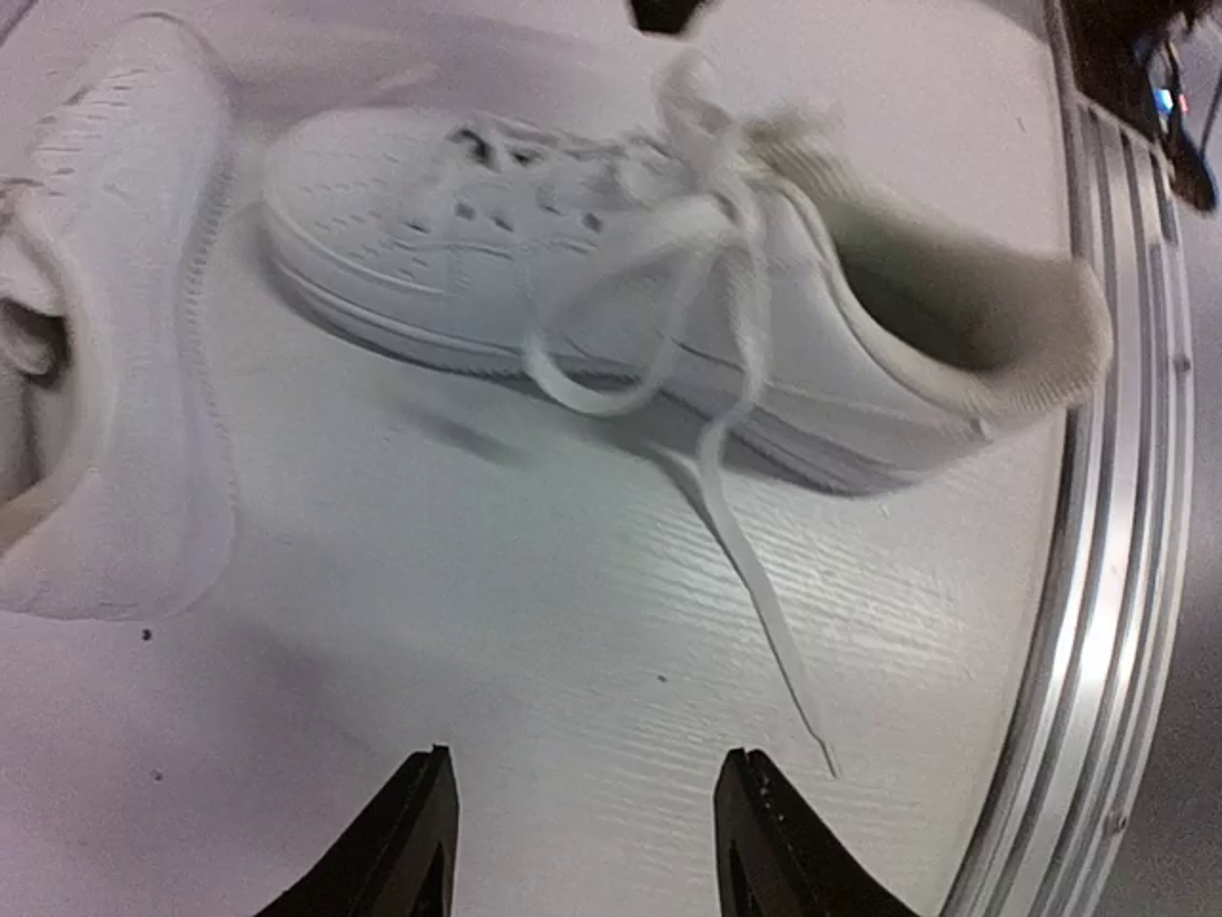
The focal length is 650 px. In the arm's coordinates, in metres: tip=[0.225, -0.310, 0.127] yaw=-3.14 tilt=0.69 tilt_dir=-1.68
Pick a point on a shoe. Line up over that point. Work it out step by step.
Shoe: at (117, 530)
Spot straight below the gripper: (565, 682)
Error right in the picture ≈ -0.130 m
Error up in the picture ≈ 0.040 m
Picture right, in the arm's axes = (cos(yaw), sin(yaw)) = (cos(-3.14), sin(-3.14)) = (-1.000, -0.002)
Picture up, in the arm's axes = (-sin(yaw), cos(yaw)) = (0.002, -1.000)
Move = error right × picture right + error up × picture up = -0.130 × (-1.000, -0.002) + 0.040 × (0.002, -1.000) = (0.130, -0.040) m
Target = tip + move = (0.225, -0.310) + (0.130, -0.040) = (0.355, -0.350) m
Distance to move = √(0.130² + (-0.040)²) = 0.136 m
Lined up before the move (within 0.02 m)? 0.136 ≥ 0.02, so no
